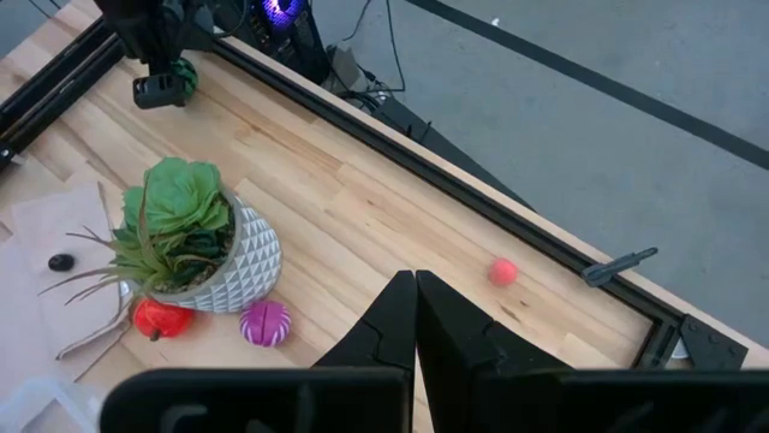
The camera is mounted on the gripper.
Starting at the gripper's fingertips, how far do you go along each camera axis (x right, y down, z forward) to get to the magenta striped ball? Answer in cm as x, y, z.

(-13.7, 8.8, 32.1)

